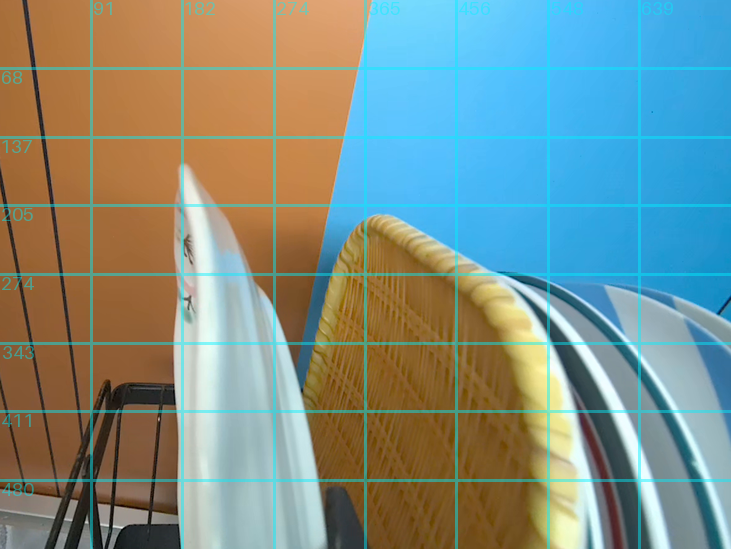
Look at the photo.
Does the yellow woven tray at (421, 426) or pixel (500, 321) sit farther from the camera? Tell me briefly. The yellow woven tray at (421, 426), I'd say.
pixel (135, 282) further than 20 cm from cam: yes
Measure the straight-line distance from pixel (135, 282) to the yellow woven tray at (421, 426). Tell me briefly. Roughly 26.1 cm in a straight line.
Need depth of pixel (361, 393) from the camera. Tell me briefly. 21.4 cm or so.
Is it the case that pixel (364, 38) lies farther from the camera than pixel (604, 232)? no
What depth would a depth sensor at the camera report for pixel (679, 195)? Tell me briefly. Looks like 33.3 cm.
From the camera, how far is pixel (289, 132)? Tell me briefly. Estimated at 27.6 cm.
